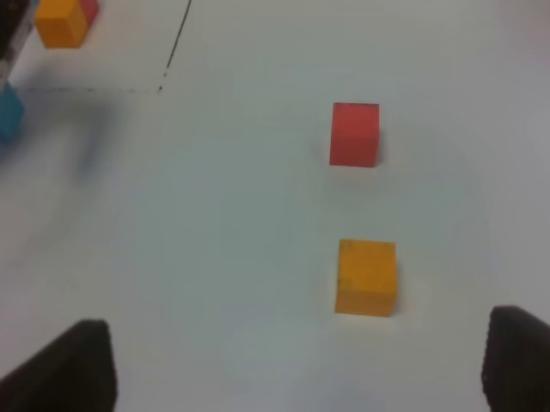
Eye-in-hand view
TCP lateral offset to the red cube: right 2.8 in
the red cube ahead of fingertips along the gripper's pointing direction: 12.9 in
